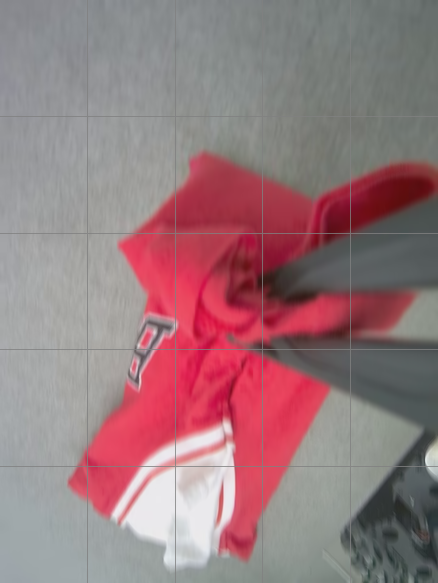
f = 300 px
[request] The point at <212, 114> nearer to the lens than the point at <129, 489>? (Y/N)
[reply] Y
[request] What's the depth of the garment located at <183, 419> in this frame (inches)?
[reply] about 8.2 inches
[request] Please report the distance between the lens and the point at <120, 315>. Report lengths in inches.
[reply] about 8.8 inches
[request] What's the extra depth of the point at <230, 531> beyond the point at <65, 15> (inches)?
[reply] about 2.5 inches
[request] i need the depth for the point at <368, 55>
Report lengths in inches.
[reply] about 6.0 inches
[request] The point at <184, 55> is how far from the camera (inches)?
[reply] about 6.8 inches
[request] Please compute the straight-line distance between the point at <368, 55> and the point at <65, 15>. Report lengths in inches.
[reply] about 7.0 inches
